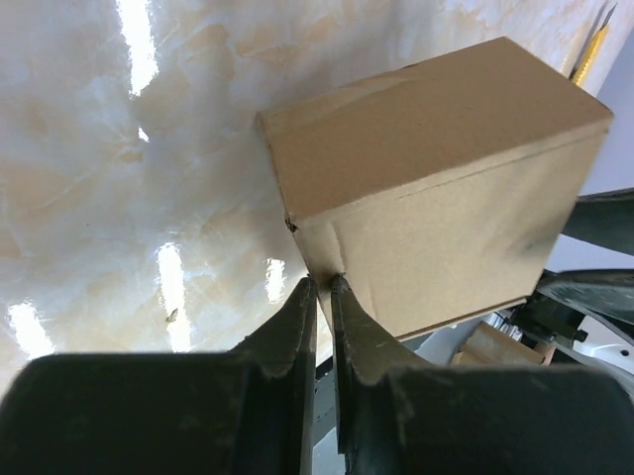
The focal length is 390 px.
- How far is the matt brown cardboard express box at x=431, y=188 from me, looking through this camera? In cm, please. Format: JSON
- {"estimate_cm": 11.9}
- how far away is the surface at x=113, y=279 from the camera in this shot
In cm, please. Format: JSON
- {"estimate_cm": 13.9}
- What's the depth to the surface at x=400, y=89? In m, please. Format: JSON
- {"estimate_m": 0.140}
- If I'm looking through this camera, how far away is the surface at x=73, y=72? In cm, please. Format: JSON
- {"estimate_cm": 10.0}
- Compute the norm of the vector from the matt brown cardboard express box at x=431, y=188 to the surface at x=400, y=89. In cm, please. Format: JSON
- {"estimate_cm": 4.4}
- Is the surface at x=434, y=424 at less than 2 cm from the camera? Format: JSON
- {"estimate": false}
